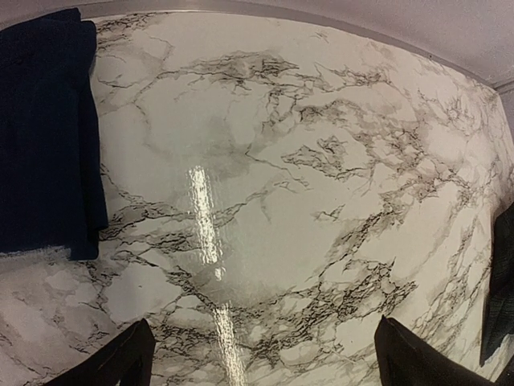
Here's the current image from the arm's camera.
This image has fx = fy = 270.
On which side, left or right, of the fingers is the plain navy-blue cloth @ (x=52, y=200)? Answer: left
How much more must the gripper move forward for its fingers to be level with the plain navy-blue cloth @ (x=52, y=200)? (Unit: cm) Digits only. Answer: 5.6
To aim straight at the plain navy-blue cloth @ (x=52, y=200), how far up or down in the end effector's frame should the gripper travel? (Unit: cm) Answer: 3.1 up
